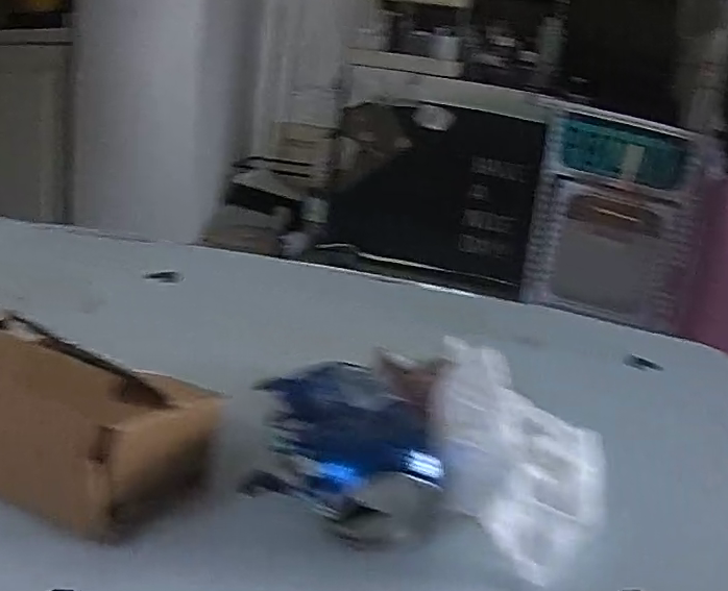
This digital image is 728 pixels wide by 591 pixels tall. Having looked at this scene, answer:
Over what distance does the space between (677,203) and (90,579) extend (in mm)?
2024

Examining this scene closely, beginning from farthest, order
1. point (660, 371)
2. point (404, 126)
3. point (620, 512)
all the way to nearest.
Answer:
point (404, 126) → point (660, 371) → point (620, 512)

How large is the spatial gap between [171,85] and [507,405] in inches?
80.26

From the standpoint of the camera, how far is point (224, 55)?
236.3 cm

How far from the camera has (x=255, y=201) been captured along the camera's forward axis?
8.511ft

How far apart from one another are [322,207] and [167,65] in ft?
2.134

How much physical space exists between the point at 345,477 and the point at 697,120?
1.971 metres

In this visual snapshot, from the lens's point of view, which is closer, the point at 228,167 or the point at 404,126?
the point at 404,126

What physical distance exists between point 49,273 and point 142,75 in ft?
5.736

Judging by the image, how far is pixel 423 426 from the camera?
382mm

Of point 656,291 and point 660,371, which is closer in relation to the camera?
point 660,371

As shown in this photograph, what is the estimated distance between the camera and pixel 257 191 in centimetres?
257.9

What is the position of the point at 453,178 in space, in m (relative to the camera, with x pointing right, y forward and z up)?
(0.258, 2.255, 0.344)

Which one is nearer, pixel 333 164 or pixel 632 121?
pixel 632 121

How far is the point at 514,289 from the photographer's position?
2.289 metres

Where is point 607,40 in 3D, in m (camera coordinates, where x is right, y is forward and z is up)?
(0.775, 2.344, 0.844)

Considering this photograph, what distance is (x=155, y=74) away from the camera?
7.363 ft

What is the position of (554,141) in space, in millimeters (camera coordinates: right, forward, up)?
(517, 2075, 433)

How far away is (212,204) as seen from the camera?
2.527 m

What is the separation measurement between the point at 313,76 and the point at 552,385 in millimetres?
2258

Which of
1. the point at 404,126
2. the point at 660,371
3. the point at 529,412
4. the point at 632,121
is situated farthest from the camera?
the point at 404,126

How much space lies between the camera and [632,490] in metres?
0.446

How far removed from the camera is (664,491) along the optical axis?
1.465 ft
